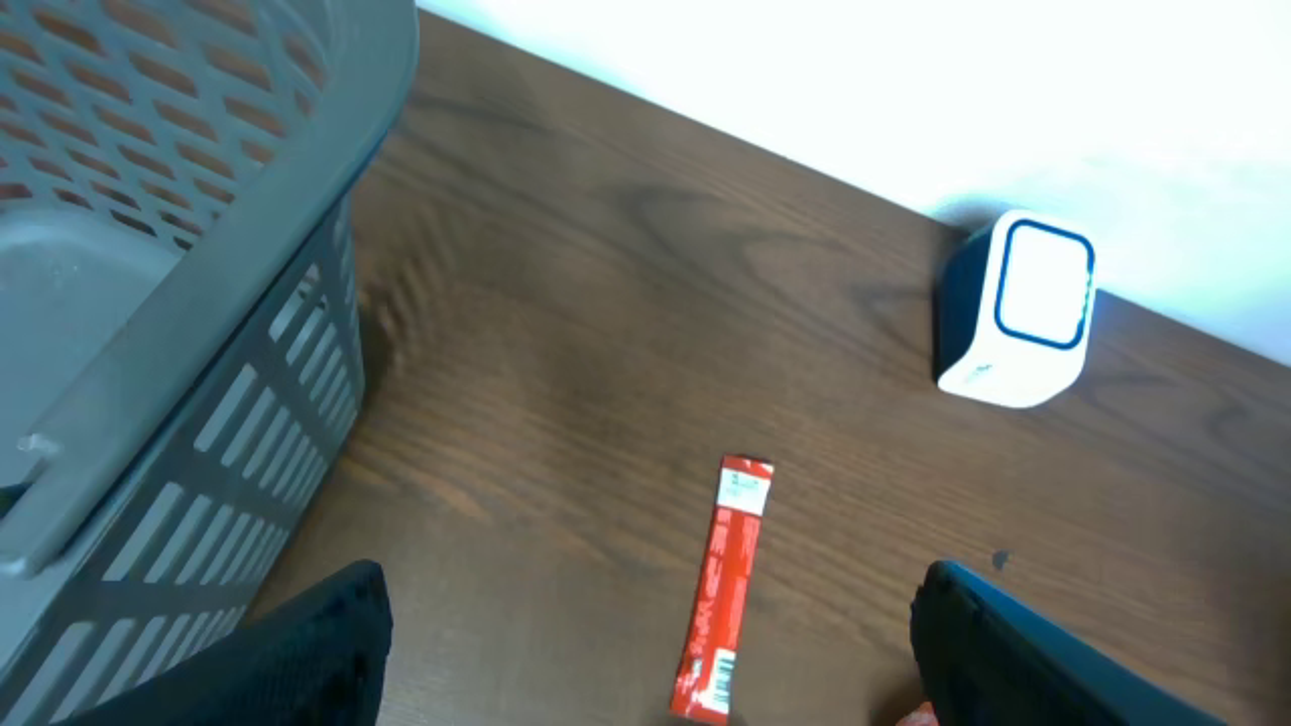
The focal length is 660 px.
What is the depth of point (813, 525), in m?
0.435
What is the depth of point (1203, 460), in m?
0.534
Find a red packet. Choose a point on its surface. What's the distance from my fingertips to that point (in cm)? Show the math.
Where the fingertips would meet: at (643, 595), depth ~ 9.5 cm
Red packet: at (700, 692), depth ~ 37.8 cm
Forward = object depth - fingertip depth = 37.8 - 9.5 = 28.3 cm
Right of the fingertips ~ 3.0 cm
Down from the fingertips ~ 15.7 cm
Straight-line distance = sqrt(forward**2 + right**2 + down**2) = sqrt(28.3**2 + 3.0**2 + 15.7**2) = 32.5 cm
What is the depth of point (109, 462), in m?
0.114
